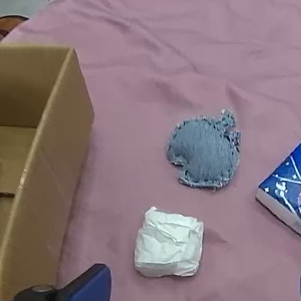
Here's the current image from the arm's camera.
From where the picture was taken, the blue tissue pack located at 300,192 is about 261 millimeters away.
The picture puts the white wad located at 168,244 at a depth of 240 millimeters.
The cardboard box located at 51,167 has a depth from the camera of 227 millimeters.
Measured in 3D, the distance from the blue tissue pack located at 300,192 to pixel 55,19 is 341 millimeters.
Measured point to point, the white wad located at 168,244 and the cardboard box located at 51,167 are 90 millimeters apart.
The depth of pixel 175,272 is 241 millimeters.
The camera is separated from pixel 205,138 by 296 millimeters.
Pixel 292,285 sits 240 millimeters from the camera.
